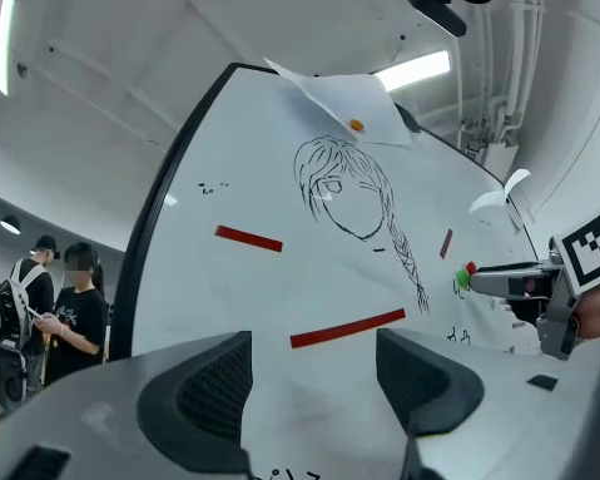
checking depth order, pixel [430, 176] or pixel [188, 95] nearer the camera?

I'd say pixel [430, 176].

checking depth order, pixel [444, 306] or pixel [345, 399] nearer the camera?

I'd say pixel [345, 399].

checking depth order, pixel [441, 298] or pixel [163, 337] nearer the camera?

I'd say pixel [163, 337].

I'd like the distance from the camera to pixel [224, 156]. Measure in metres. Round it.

About 0.21 metres from the camera.

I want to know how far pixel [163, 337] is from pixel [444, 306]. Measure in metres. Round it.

I get 0.31 metres.

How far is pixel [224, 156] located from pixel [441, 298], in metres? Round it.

I'd say 0.33 metres.

